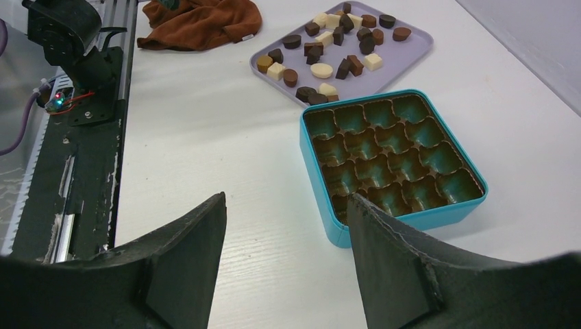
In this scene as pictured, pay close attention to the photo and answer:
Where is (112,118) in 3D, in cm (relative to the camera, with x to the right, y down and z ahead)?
(-28.3, -7.6, 47.0)

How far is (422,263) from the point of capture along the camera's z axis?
0.07 metres

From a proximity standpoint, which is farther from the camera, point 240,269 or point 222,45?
point 222,45

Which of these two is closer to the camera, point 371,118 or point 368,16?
point 371,118

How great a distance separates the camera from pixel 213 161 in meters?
0.43

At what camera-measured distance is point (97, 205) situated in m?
0.39

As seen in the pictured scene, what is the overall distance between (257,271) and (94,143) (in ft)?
1.06

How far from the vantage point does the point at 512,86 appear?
504mm

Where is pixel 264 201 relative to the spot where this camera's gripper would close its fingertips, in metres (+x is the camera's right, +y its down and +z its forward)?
(-0.031, 0.030, 0.243)

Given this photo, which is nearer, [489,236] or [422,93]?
[489,236]

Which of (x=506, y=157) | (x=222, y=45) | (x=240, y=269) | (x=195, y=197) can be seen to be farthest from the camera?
(x=222, y=45)

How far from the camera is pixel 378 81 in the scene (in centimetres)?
51.2

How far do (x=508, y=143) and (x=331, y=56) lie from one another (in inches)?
12.62

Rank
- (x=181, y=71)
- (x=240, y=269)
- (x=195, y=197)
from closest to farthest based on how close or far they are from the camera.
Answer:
(x=240, y=269), (x=195, y=197), (x=181, y=71)

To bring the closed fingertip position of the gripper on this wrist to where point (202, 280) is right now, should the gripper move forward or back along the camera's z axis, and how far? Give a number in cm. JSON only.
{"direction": "back", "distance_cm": 4.2}

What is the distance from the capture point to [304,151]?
409 millimetres

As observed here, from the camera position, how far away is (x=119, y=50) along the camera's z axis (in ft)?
1.87

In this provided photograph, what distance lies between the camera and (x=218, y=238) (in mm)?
130

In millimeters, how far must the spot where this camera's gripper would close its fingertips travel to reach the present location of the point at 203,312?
63

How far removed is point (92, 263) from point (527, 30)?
73.7 centimetres

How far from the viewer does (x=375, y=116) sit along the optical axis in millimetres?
420

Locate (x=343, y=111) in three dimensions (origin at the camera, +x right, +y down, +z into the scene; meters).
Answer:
(0.076, -0.075, 0.411)

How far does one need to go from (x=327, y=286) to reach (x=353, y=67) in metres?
0.36

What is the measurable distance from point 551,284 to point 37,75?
73.5 cm

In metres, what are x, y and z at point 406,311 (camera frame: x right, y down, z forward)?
(0.030, 0.037, 0.074)

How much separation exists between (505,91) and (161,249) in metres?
0.60

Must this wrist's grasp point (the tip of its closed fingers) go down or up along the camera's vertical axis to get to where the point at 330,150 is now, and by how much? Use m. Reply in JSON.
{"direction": "up", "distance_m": 0.037}
